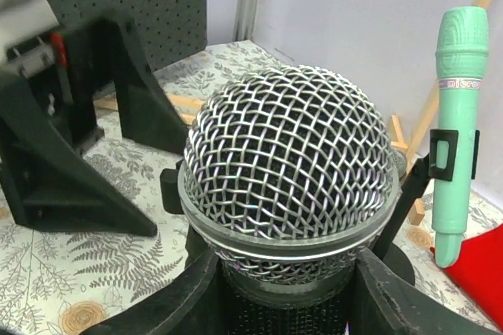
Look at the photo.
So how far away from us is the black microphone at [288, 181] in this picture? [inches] ~3.5 inches.
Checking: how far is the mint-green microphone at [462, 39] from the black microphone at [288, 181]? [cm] ~34.3 centimeters.
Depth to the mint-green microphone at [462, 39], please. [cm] ~36.9 centimeters.
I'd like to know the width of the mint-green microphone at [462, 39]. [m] ~0.040 meters.
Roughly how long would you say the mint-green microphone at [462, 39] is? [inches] ~9.1 inches.
